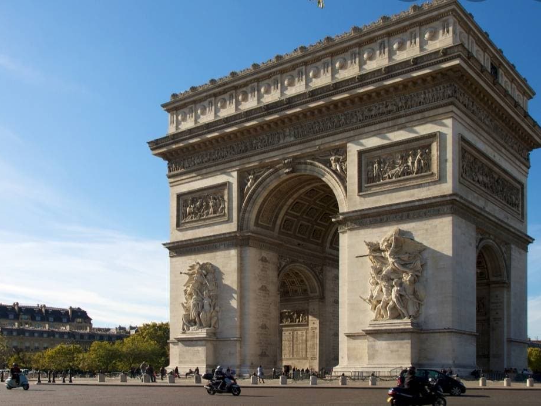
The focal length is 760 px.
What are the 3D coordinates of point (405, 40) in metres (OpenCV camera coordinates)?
(5.94, -7.19, 33.52)

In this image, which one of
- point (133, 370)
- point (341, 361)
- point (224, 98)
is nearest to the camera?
point (341, 361)

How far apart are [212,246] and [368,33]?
13.3 m

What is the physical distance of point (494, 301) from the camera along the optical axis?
3586 centimetres

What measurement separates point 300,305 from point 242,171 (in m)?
9.05

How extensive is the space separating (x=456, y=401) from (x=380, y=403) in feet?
9.60

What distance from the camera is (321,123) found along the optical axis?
35890 millimetres

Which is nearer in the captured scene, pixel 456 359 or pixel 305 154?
pixel 456 359

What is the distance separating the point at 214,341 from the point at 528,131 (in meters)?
19.0

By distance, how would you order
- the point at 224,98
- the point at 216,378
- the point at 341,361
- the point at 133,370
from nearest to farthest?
the point at 216,378 → the point at 341,361 → the point at 224,98 → the point at 133,370

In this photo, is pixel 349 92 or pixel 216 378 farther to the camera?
pixel 349 92

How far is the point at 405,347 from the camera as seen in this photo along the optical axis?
30586mm

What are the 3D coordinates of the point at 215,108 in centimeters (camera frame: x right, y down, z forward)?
(-296, -506, 4071)

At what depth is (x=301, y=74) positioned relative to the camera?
1460 inches

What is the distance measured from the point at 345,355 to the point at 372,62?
43.2ft

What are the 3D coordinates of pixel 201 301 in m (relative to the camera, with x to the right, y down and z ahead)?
(-3.50, 5.02, 38.68)

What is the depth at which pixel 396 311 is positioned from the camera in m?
31.3

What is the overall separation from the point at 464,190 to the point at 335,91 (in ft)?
24.3

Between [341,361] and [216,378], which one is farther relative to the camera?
[341,361]

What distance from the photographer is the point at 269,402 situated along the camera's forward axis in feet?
71.4

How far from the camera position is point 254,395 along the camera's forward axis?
26.2 metres

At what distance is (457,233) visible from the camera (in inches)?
1221

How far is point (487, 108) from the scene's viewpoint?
3440 centimetres
